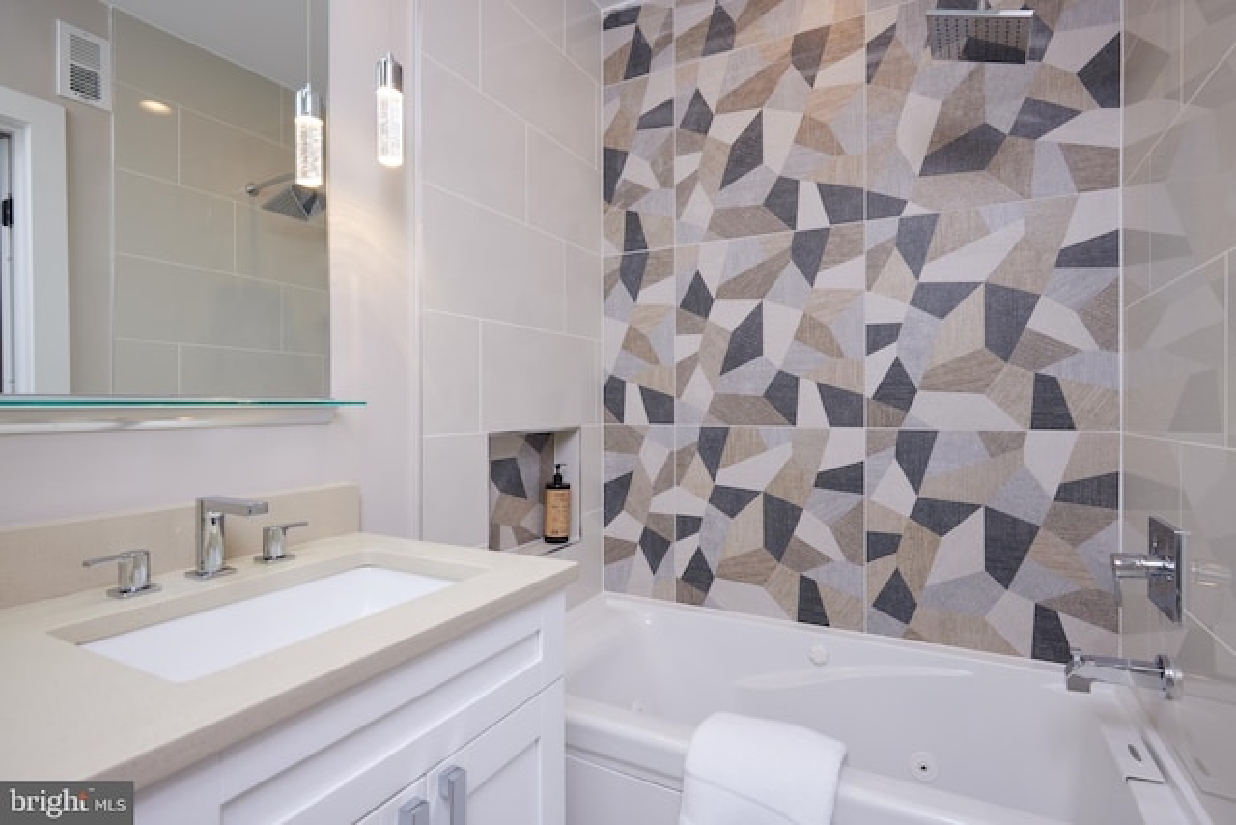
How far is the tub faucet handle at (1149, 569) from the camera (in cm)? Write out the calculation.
Opposite edges: (1164, 521), (1165, 617)
True span ≈ 17.8 cm
Span in pixels = √((1165 - 1164)² + (617 - 521)²) = 96 px
Focal length ≈ 620 px
Depth = focal length · true span / span in pixels = 620 · 17.8 / 96 = 115.0 cm
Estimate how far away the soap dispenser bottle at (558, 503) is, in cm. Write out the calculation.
Opposite edges: (557, 463), (556, 544)
True span ≈ 26.1 cm
Span in pixels = √((557 - 556)² + (544 - 463)²) = 81 px
Depth = focal length · true span / span in pixels = 620 · 26.1 / 81 = 199.8 cm
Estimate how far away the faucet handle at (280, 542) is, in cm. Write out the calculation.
Opposite edges: (254, 559), (306, 521)
True span ≈ 11.0 cm
Span in pixels = √((306 - 254)² + (559 - 521)²) = 64 px
Depth = focal length · true span / span in pixels = 620 · 11.0 / 64 = 106.6 cm
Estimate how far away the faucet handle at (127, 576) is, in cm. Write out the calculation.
Opposite edges: (83, 567), (150, 552)
True span ≈ 9.7 cm
Span in pixels = √((150 - 83)² + (567 - 552)²) = 69 px
Depth = focal length · true span / span in pixels = 620 · 9.7 / 69 = 87.2 cm
